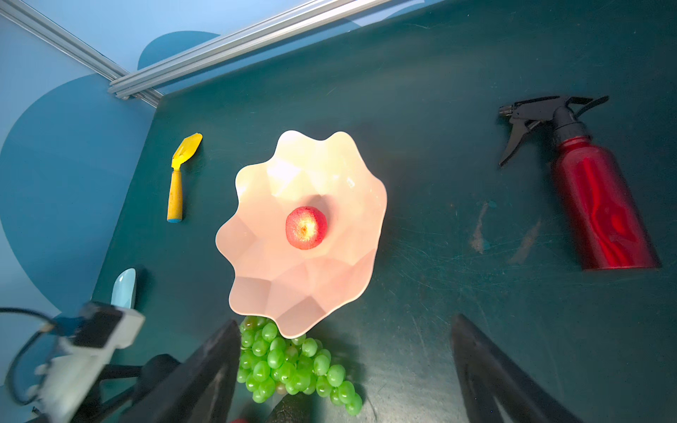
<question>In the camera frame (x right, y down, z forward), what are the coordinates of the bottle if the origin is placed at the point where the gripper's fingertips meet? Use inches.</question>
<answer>[9.2, -0.7, 4.2]</answer>
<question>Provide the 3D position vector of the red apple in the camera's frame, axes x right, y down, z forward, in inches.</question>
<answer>[-1.7, 1.0, 12.7]</answer>
